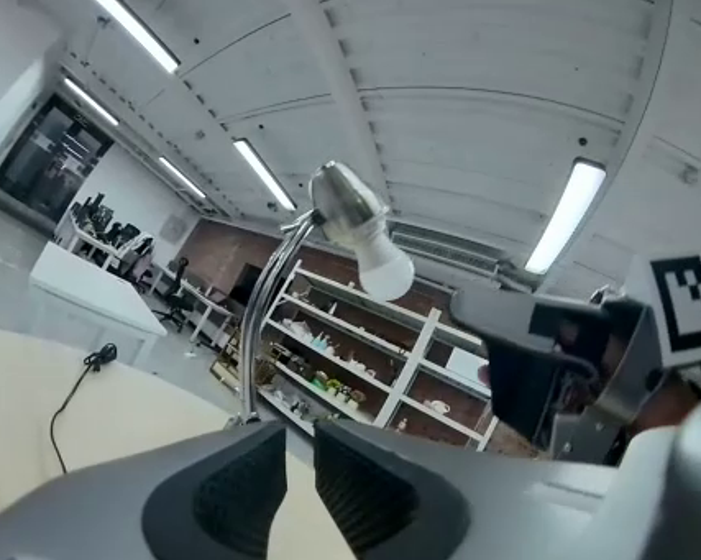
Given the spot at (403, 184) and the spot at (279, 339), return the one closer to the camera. The spot at (403, 184).
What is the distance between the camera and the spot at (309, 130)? 2.46 m.
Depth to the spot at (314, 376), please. 3.04 m.
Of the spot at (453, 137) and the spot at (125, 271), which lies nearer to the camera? The spot at (453, 137).
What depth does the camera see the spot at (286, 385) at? 3.22 m.
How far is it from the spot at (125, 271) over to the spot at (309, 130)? 3.22 m.
